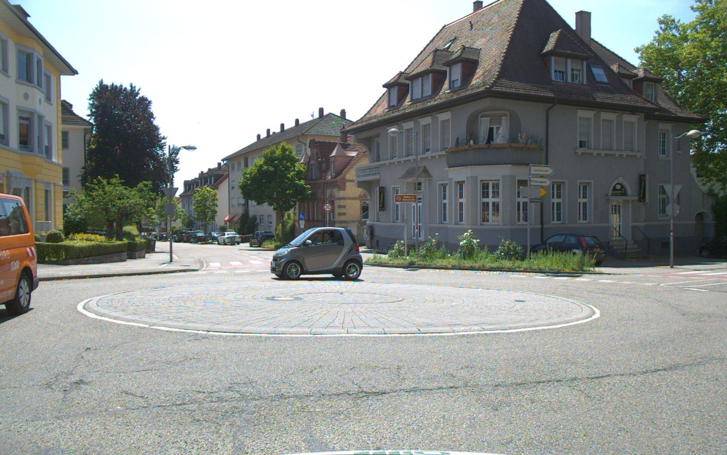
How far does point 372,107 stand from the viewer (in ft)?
149

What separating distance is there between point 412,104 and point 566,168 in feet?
33.7

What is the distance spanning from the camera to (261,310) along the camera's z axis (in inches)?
416

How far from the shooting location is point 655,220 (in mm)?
39465

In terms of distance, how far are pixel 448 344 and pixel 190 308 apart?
5117mm

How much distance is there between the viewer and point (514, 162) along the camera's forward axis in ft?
102

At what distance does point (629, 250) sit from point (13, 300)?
108ft

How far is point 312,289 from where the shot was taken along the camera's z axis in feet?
48.6

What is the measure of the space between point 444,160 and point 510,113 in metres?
4.68

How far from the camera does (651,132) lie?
39147 mm

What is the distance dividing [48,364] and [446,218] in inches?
1181

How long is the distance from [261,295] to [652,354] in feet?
26.5

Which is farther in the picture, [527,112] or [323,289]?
[527,112]

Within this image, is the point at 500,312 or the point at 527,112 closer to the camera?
the point at 500,312

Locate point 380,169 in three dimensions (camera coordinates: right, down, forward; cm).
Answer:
(77, -357, 4206)

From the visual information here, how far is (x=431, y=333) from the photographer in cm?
819

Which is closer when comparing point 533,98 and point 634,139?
point 533,98

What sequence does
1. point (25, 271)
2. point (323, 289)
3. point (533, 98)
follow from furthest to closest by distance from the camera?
point (533, 98) → point (323, 289) → point (25, 271)

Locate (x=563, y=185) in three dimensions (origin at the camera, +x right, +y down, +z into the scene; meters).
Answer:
(10.80, -2.02, 33.92)

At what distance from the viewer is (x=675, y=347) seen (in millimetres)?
7766

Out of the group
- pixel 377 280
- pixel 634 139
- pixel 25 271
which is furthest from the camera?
pixel 634 139

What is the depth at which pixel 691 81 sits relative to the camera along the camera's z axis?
141ft

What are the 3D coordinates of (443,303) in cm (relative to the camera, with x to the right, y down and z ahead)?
(149, 151, 1224)
